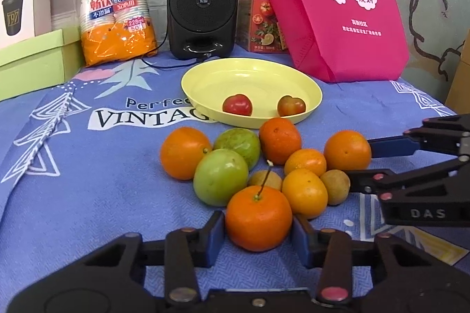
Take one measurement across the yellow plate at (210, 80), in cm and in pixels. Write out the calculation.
Actual size ~ 17.7 cm
Opposite edges: (181, 82), (320, 104)
Size in the image = sqrt((320 - 181)**2 + (104 - 82)**2) = 141 px
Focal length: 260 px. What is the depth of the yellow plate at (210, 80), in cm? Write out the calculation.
Depth = focal length * actual size / size in the image = 260 * 17.7 / 141 = 32.6 cm
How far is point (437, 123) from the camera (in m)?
0.189
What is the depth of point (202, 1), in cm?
38.4
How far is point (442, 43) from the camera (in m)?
0.815
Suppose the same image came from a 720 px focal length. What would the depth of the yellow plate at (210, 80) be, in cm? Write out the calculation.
Depth = focal length * actual size / size in the image = 720 * 17.7 / 141 = 90.4 cm
